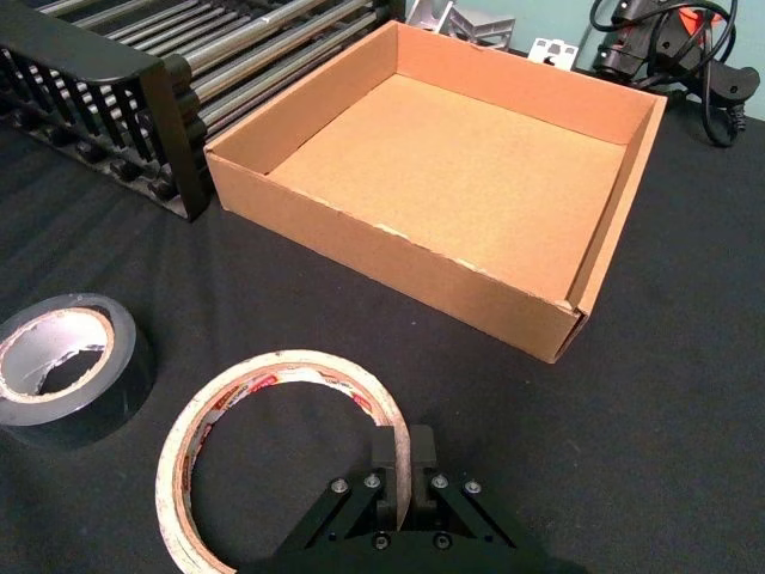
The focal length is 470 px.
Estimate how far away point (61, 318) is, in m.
0.20
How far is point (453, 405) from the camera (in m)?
0.20
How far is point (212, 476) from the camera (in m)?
0.18
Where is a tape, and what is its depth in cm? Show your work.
Location: (65, 325)
Edge pixels: (77, 294), (77, 446)
Apparent span = 446 - 294 = 152 px
Physical span ≈ 6.3 cm
Depth = focal length × physical span / apparent span = 470 × 6.3 / 152 = 19.5 cm
